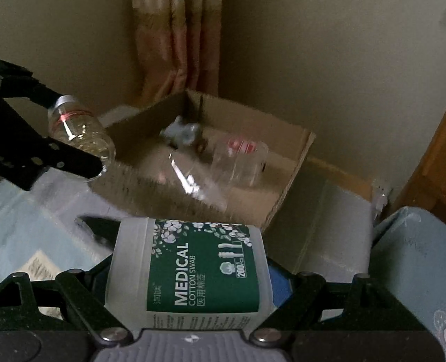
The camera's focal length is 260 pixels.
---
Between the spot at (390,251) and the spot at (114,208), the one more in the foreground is the spot at (114,208).
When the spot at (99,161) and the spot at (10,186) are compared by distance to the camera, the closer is the spot at (99,161).
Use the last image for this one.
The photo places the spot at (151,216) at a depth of 298 mm.
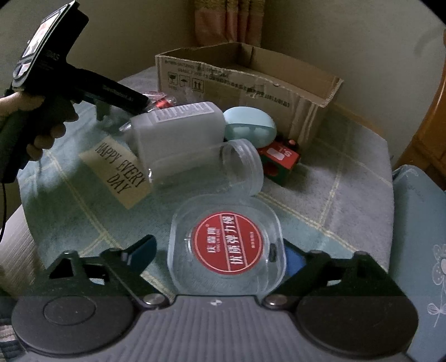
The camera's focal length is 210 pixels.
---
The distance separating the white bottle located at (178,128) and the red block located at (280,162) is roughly 102 mm.
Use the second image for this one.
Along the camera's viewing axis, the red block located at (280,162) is 197 mm out.
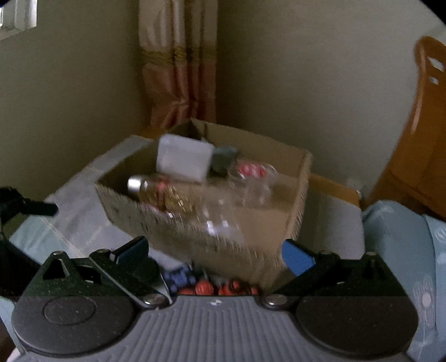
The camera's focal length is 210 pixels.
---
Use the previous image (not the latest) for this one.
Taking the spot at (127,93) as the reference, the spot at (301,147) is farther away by 52 mm.
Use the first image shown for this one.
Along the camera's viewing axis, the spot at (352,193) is 422 mm out.
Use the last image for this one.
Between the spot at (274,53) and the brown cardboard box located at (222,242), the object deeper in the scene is the spot at (274,53).
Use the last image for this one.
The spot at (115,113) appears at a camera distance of 595 mm.
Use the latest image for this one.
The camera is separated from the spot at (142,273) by 225 mm.
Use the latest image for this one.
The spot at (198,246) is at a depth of 208 mm.
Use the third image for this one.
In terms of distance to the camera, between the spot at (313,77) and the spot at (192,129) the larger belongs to the spot at (313,77).
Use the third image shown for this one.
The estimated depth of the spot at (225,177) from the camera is 348 mm.
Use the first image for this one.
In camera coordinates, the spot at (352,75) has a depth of 704 mm.
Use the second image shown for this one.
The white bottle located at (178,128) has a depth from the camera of 169 mm.
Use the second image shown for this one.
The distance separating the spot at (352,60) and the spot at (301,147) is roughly 726 mm.
